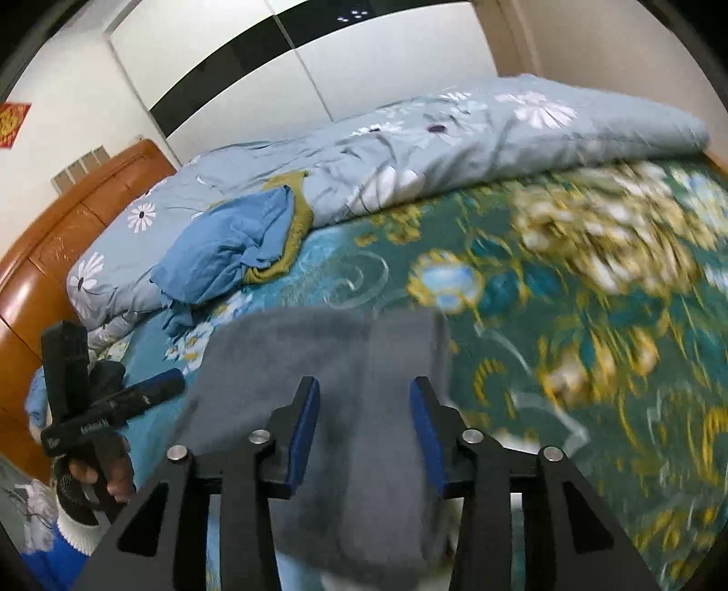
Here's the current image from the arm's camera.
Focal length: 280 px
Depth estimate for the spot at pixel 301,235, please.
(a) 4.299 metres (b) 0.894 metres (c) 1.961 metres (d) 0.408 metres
(d)
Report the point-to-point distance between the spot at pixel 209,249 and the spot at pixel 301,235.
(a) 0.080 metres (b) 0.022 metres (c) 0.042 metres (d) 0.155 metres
(d)
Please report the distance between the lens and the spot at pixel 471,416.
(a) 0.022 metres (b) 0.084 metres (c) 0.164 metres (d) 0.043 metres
(c)
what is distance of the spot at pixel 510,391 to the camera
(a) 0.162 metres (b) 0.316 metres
(a)
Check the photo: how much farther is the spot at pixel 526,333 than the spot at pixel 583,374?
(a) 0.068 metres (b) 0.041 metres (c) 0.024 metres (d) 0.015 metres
(b)
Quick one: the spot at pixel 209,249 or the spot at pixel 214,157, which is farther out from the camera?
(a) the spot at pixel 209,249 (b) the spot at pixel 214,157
(b)
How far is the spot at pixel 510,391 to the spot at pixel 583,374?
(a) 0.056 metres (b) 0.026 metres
(a)
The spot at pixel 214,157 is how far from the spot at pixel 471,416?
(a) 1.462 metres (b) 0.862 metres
(a)
